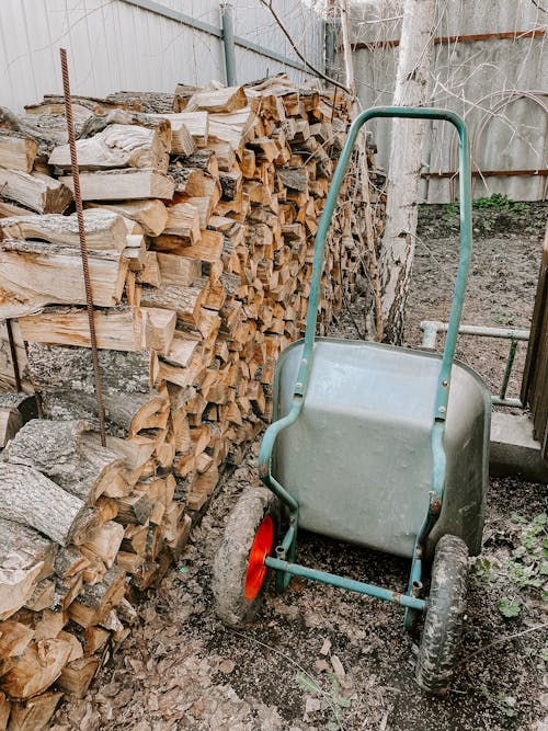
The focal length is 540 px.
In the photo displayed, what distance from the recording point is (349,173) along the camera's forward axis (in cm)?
368

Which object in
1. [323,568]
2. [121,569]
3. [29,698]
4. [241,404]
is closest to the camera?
[29,698]

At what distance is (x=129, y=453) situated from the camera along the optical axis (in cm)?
183

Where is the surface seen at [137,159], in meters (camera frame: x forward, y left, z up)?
(1.81, 0.46, 0.69)

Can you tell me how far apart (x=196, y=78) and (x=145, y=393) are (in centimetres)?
314

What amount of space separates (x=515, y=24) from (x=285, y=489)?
7.28 meters

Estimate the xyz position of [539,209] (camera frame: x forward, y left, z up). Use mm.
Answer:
(7090, -3485, 2041)

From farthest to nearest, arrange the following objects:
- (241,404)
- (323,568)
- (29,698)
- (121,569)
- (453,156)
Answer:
1. (453,156)
2. (241,404)
3. (323,568)
4. (121,569)
5. (29,698)

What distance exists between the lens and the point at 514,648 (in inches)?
76.1

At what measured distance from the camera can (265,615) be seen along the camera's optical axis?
2074 mm

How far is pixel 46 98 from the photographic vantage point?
2502 mm

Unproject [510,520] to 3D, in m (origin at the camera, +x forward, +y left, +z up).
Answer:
(2.53, -1.10, -0.72)

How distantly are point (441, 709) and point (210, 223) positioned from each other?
77.4 inches

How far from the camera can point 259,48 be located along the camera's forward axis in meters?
5.09

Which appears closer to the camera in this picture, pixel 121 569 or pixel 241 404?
pixel 121 569

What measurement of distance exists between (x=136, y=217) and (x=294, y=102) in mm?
1745

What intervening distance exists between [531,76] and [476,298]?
3.55 m

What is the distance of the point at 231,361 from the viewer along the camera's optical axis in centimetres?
272

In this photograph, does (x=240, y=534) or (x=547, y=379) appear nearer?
(x=240, y=534)

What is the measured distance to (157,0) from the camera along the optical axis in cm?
354

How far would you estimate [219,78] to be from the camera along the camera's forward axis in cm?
454

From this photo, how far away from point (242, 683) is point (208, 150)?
6.56 ft

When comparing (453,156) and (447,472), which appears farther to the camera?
(453,156)
